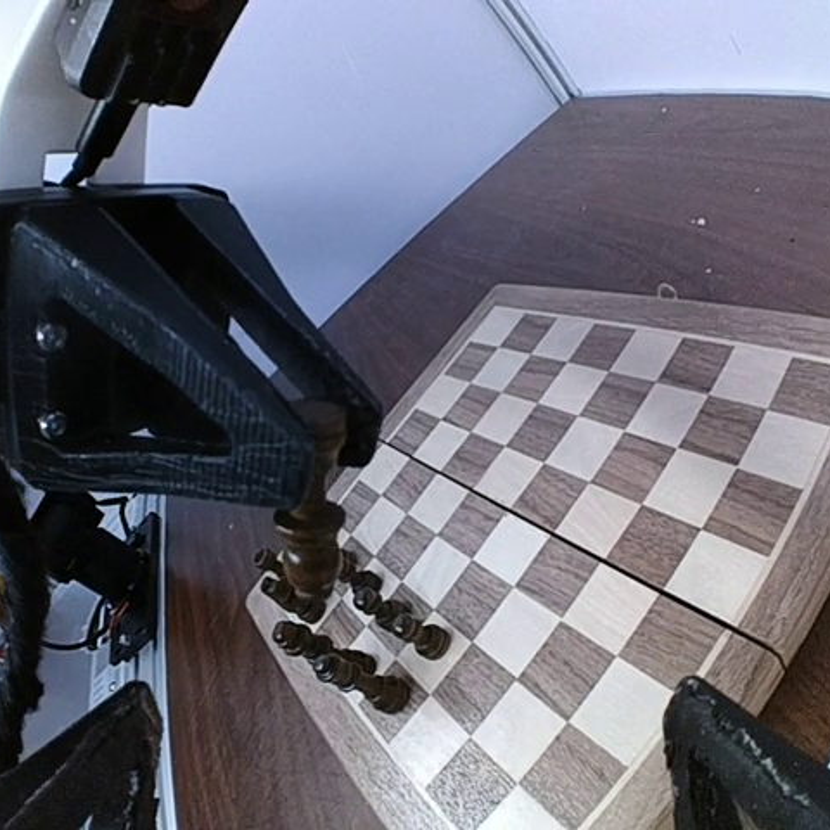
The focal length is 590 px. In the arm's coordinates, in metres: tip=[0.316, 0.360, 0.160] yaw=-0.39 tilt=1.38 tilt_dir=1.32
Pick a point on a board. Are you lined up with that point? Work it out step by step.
Board: at (588, 574)
Where the gripper would land, going straight down: (634, 812)
Offset right in the picture ≈ 0.003 m
Offset up in the picture ≈ 0.098 m
Picture right, in the arm's axes = (cos(yaw), sin(yaw)) = (cos(-0.39), sin(-0.39)) = (0.925, -0.380)
Picture up, in the arm's axes = (-sin(yaw), cos(yaw)) = (0.380, 0.925)
Move = offset right × picture right + offset up × picture up = 0.003 × (0.925, -0.380) + 0.098 × (0.380, 0.925) = (0.040, 0.090) m
New position = tip + move = (0.316, 0.360) + (0.040, 0.090) = (0.356, 0.450) m
Length of the move = √(0.040² + 0.090²) = 0.098 m
Lined up (within 0.02 m)? 0.098 ≥ 0.02, so no
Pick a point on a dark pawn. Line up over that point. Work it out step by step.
Dark pawn: at (388, 692)
Where the gripper would land, going straight down: (634, 812)
Offset right in the picture ≈ -0.094 m
Offset up in the picture ≈ 0.074 m
Picture right, in the arm's axes = (cos(yaw), sin(yaw)) = (cos(-0.39), sin(-0.39)) = (0.925, -0.380)
Picture up, in the arm's axes = (-sin(yaw), cos(yaw)) = (0.380, 0.925)
Move = offset right × picture right + offset up × picture up = -0.094 × (0.925, -0.380) + 0.074 × (0.380, 0.925) = (-0.059, 0.104) m
New position = tip + move = (0.316, 0.360) + (-0.059, 0.104) = (0.257, 0.464) m
Length of the move = √((-0.059)² + 0.104²) = 0.120 m
Lined up before the move (within 0.02 m)? 0.120 ≥ 0.02, so no
